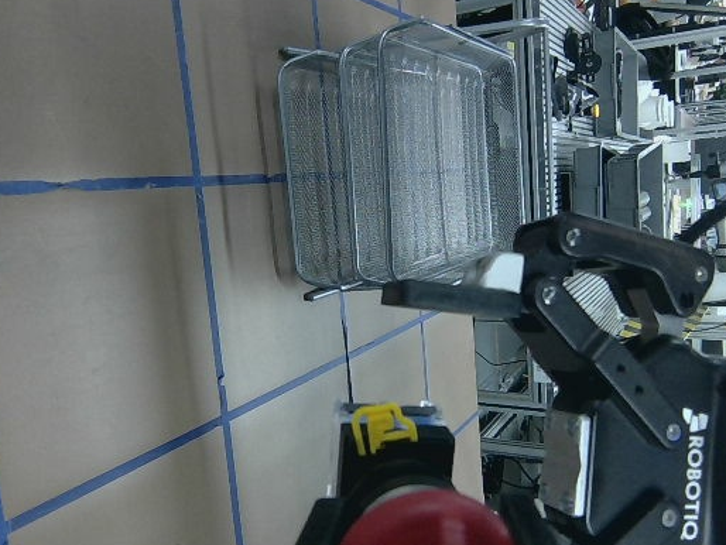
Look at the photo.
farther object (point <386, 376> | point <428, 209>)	point <386, 376>
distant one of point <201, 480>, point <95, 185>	point <201, 480>
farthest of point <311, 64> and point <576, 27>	point <576, 27>
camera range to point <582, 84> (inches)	80
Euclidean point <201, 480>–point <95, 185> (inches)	12
